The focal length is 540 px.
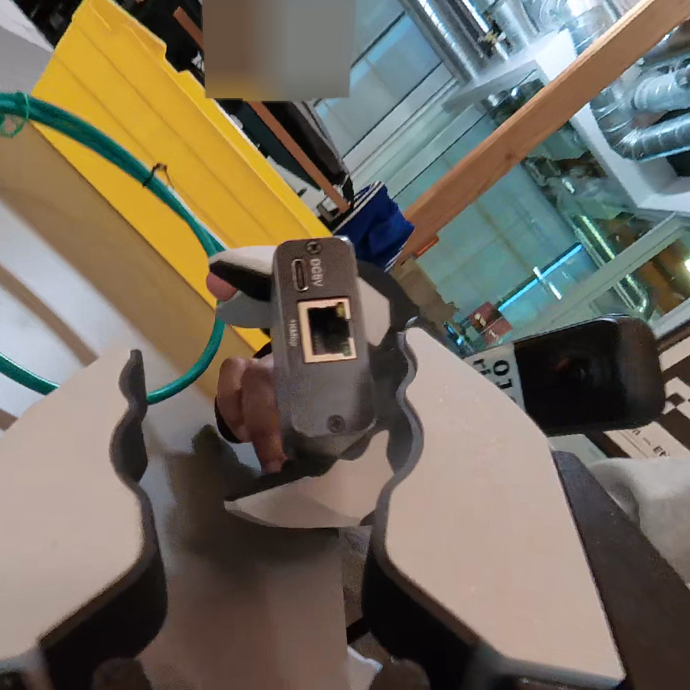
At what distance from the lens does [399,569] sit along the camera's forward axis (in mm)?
71

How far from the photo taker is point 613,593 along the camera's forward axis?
0.072 meters

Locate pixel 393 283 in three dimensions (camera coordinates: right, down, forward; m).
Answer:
(0.019, -0.026, 0.252)

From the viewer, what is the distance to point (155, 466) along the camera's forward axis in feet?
0.760

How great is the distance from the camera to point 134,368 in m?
0.112

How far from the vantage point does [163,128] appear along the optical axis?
0.396 m

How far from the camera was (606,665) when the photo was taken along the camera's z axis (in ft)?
0.208

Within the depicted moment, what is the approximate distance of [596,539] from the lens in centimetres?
8.0

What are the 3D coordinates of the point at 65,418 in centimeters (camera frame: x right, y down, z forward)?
(-5.1, 1.4, 9.2)

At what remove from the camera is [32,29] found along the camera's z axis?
23.40 inches

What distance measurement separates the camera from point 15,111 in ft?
0.738

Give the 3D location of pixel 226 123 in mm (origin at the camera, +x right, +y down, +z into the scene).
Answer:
(-132, -231, 583)
